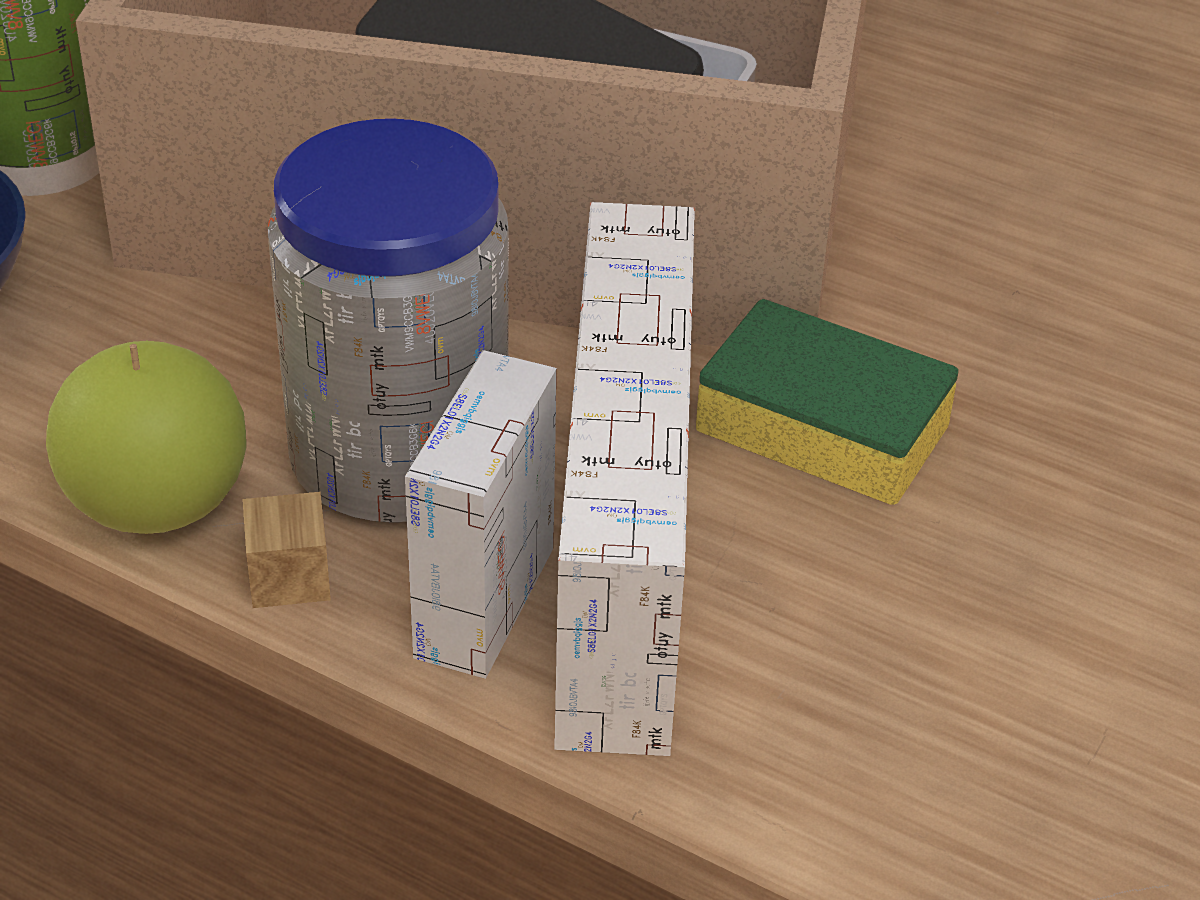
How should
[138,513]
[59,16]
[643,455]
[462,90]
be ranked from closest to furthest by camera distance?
1. [643,455]
2. [138,513]
3. [462,90]
4. [59,16]

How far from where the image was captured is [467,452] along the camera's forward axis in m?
0.694

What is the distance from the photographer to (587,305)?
749mm

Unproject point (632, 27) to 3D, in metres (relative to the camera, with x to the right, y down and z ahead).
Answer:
(0.014, -0.180, 0.903)

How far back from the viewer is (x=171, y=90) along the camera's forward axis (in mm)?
841

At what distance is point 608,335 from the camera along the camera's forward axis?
736mm

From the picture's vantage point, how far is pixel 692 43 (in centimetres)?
96.4

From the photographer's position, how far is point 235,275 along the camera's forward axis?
899 millimetres

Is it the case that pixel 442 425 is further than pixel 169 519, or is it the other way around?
pixel 169 519

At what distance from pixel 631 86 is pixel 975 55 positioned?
0.311 meters

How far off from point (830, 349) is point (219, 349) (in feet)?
0.817

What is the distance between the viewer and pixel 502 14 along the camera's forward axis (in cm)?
91.5

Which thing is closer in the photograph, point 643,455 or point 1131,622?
point 643,455

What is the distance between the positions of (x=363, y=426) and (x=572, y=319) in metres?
0.153

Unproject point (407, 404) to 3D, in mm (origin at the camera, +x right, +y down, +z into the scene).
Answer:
(-68, -16, 750)

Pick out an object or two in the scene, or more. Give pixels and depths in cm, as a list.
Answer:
- jar (381, 299): 71.8 cm
- block (286, 549): 74.5 cm

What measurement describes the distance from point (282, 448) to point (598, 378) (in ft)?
0.538

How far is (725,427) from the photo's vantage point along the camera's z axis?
2.715 feet
